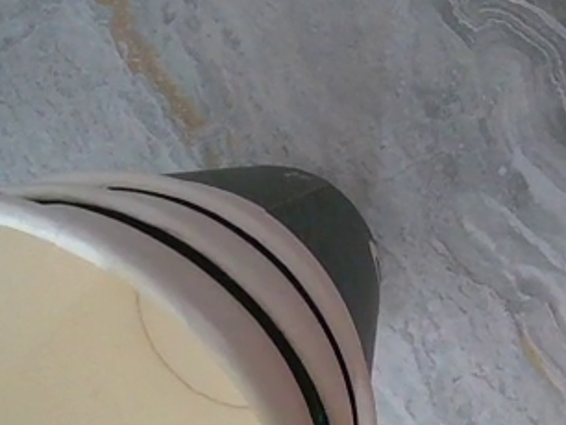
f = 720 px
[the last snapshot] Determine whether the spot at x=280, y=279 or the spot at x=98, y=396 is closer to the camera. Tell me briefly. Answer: The spot at x=280, y=279.
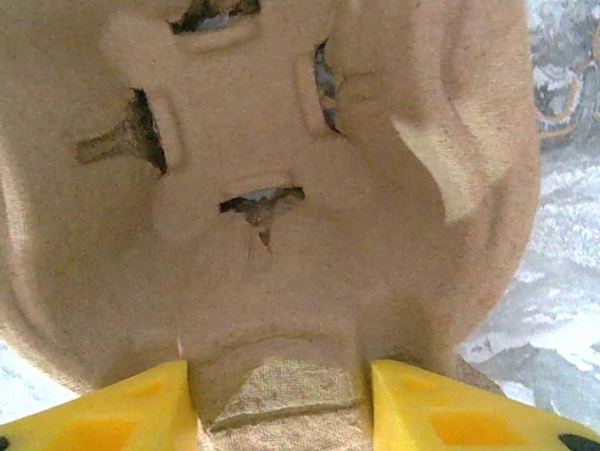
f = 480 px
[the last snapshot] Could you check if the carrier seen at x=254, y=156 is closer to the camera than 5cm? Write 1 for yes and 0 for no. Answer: 0
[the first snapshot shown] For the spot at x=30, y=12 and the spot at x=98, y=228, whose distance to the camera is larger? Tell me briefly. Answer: The spot at x=30, y=12, it's more distant.
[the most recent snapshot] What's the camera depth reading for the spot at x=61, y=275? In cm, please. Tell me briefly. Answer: About 9.0cm from the camera.
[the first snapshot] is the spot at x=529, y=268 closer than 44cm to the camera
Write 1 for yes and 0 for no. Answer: 1
